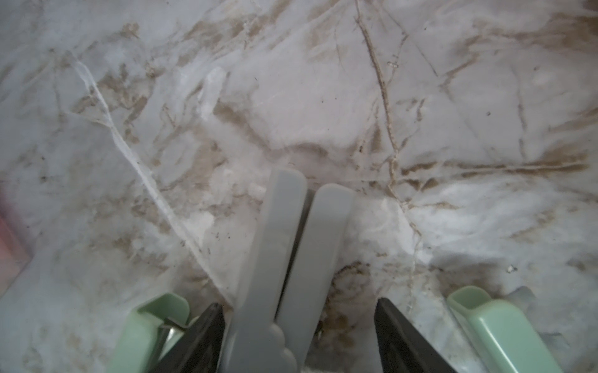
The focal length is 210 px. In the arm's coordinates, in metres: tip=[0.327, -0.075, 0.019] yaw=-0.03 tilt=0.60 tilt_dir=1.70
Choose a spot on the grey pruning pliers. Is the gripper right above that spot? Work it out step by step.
Grey pruning pliers: pixel (268, 255)
Spot straight below the gripper: (295, 312)
Gap right in the image ≈ -0.010 m
Gap up in the image ≈ 0.026 m
Image right, in the arm's axes = (cos(yaw), sin(yaw)) = (cos(-0.03), sin(-0.03)) = (1.000, -0.030)
Image up, in the arm's axes = (-sin(yaw), cos(yaw)) = (0.030, 1.000)
Move = gap right × image right + gap up × image up = -0.010 × (1.000, -0.030) + 0.026 × (0.030, 1.000) = (-0.009, 0.026) m
Target = tip + move = (0.327, -0.075) + (-0.009, 0.026) = (0.318, -0.049) m
Length of the move = √((-0.009)² + 0.026²) = 0.028 m
Lined up (within 0.02 m)? 0.028 ≥ 0.02, so no
